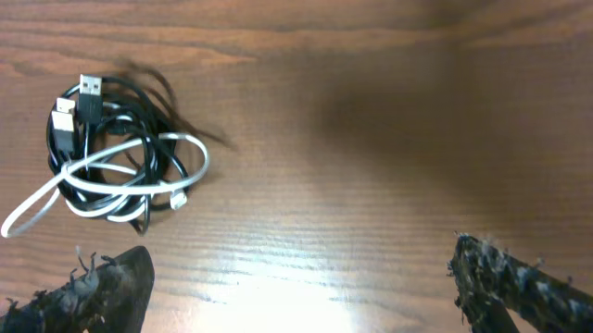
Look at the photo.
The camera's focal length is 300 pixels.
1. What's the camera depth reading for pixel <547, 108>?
18.8 cm
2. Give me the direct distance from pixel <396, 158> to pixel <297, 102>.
7.7 cm
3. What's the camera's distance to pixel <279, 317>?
20.5 cm
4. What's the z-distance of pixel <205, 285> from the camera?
21.3 cm
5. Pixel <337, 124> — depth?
20.7 cm
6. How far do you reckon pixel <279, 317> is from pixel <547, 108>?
22.1 cm
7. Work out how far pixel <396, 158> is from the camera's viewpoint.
20.0 cm
